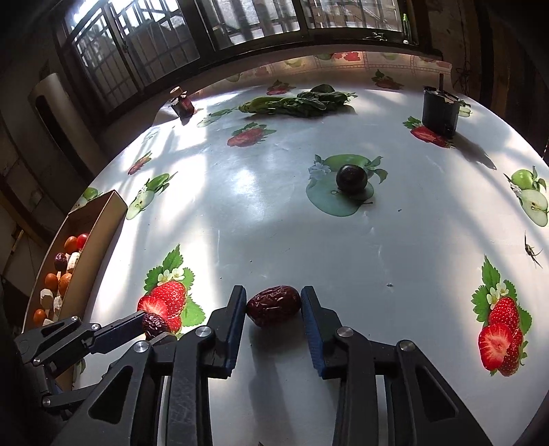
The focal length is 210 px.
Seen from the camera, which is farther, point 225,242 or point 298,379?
point 225,242

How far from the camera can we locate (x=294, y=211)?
0.17m

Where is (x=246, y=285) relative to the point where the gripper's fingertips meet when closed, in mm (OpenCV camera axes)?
(-18, -3, 14)

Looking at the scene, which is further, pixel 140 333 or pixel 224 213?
pixel 224 213

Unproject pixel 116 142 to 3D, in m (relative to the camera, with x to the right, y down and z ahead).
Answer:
(-1.405, -0.860, 1.390)

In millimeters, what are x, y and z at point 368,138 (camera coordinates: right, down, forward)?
(118, -120, 216)

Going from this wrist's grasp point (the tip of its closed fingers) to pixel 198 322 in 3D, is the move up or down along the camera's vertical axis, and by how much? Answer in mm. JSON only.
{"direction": "down", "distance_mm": 24}

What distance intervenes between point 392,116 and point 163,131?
1.825 ft

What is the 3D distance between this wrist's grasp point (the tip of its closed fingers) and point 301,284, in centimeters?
2.0

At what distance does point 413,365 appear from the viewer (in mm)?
52

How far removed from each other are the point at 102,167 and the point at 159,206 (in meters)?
1.91

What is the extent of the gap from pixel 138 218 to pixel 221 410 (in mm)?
242

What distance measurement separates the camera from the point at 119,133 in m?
1.32

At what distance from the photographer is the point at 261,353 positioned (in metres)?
0.11

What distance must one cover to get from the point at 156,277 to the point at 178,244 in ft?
0.12

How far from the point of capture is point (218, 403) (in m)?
0.10

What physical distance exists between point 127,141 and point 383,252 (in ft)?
6.65

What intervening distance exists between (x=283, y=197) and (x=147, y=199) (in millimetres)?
201

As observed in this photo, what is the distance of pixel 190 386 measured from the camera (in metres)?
0.05

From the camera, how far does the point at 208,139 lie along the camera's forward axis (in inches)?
12.65

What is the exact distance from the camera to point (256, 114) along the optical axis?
0.34 metres

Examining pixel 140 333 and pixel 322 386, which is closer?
pixel 322 386

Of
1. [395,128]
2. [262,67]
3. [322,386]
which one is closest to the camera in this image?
[322,386]

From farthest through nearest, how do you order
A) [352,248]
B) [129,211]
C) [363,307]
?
[129,211] > [352,248] > [363,307]

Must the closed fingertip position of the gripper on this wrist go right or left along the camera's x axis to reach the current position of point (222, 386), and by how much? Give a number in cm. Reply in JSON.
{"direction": "left", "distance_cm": 3.1}

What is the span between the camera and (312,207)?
17.0 centimetres

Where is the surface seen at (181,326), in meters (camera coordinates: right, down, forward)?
(-0.066, 0.066, 0.134)
